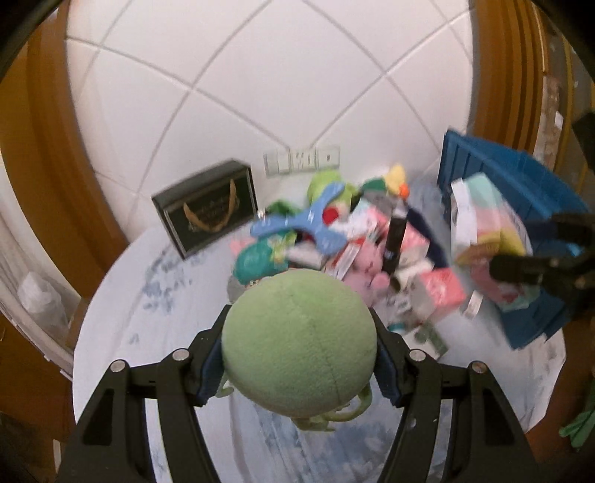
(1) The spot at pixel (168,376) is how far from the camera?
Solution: Approximately 6.0 cm.
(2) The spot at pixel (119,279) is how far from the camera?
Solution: Approximately 55.1 cm.
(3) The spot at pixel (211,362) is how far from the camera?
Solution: Approximately 7.3 cm.
